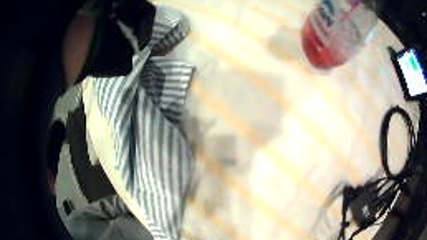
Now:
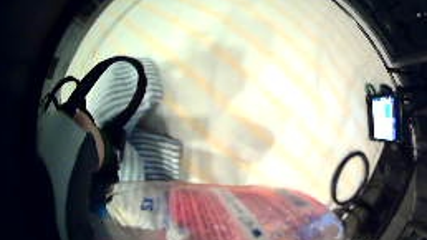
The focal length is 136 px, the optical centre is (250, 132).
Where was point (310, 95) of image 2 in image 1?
hidden
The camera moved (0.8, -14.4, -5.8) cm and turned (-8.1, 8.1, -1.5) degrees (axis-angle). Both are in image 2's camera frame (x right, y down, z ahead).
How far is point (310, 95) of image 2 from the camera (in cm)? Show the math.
Match in image 1: hidden, so can't triangulate
Estimated depth ≈ 24.6 cm
